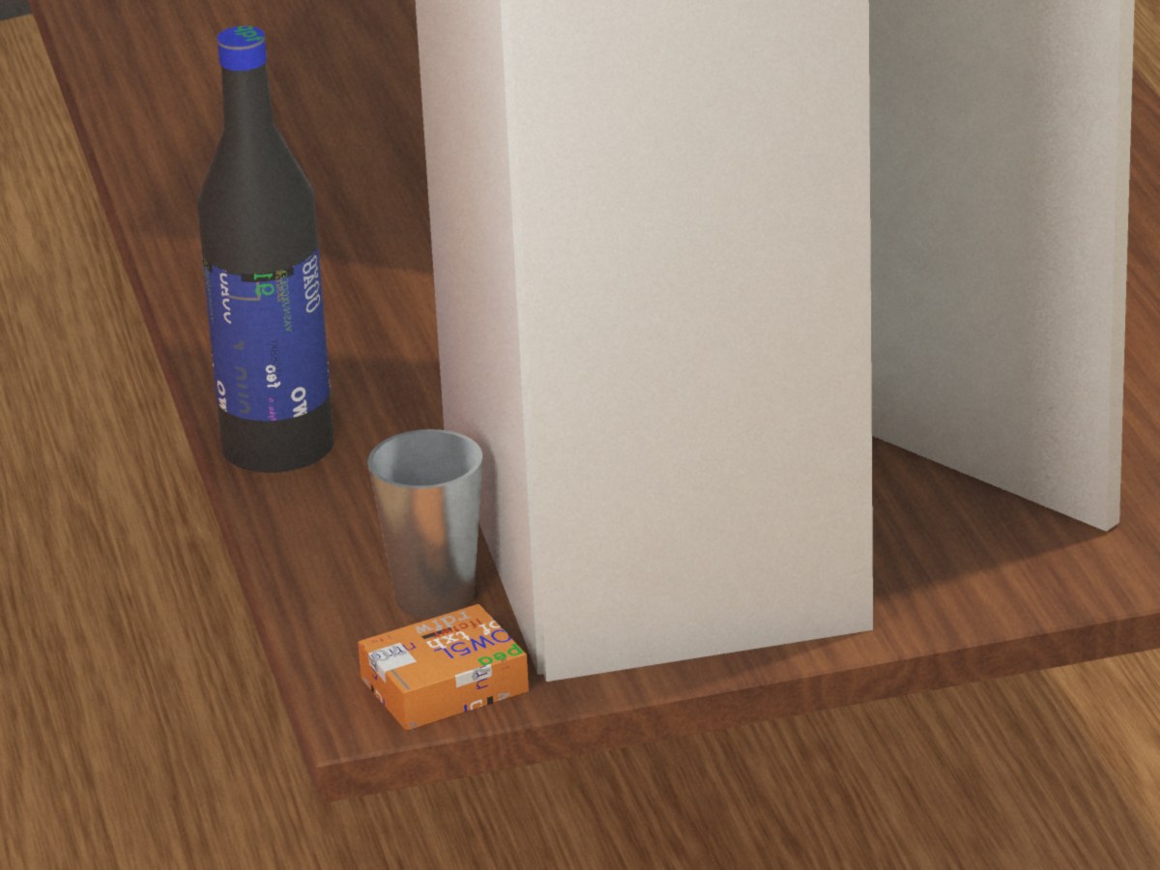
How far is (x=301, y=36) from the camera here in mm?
3367

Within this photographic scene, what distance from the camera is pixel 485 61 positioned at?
2.413m

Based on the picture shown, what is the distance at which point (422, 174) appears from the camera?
3.147 meters

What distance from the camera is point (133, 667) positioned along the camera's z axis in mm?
3768

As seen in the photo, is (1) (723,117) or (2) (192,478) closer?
(1) (723,117)

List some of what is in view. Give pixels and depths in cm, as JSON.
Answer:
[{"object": "bottle", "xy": [262, 278], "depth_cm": 270.7}]

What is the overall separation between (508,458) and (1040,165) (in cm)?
37.5

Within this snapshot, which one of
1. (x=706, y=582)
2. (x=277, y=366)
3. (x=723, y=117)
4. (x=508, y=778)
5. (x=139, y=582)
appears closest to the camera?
(x=723, y=117)

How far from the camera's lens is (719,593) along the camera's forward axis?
8.367 ft

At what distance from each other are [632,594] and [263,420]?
345 mm

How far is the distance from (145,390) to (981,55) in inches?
69.71

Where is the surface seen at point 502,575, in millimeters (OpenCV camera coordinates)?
(-49, 89, 2648)

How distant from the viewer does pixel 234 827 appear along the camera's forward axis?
139.74 inches

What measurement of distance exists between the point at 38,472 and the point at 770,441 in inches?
66.62

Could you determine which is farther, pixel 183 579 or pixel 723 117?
pixel 183 579

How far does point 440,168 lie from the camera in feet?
8.708

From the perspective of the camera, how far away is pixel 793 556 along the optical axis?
8.361 ft

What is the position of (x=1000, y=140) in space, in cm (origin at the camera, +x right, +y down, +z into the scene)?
(26.1, -18.2, 259.5)
